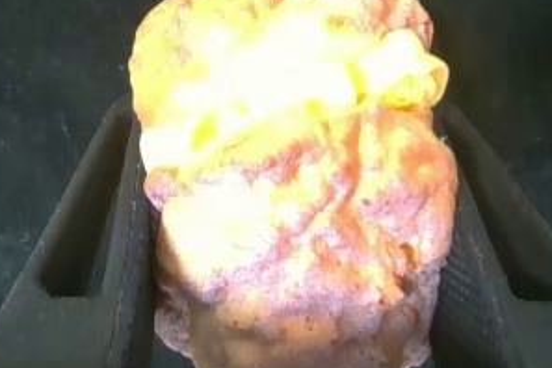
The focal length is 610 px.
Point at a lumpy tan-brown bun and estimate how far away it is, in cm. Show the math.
Position in the image: (287, 73)
Edge pixels: (149, 195), (455, 167)
Apparent span = √((455 − 149)² + (195 − 167)²) = 307 px
Actual span ≈ 4.7 cm
Depth = focal length × actual span ÷ apparent span = 610 × 4.7 ÷ 307 = 9.3 cm
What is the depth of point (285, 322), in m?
0.088
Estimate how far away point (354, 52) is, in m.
0.093
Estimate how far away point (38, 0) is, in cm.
12.4
